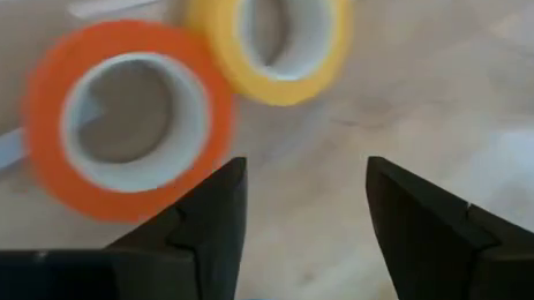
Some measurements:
- If the image were cropped to keep only x < width / 2, would the orange tape at (x=123, y=128) be cut out?
- no
- After a horizontal flip of the picture, would the yellow tape at (x=273, y=13) sit further to the left or right than the orange tape at (x=123, y=128)?
- left
- Scanning the photo bottom row first and moving up, which gets encountered earlier, the orange tape at (x=123, y=128) or the yellow tape at (x=273, y=13)?
- the orange tape
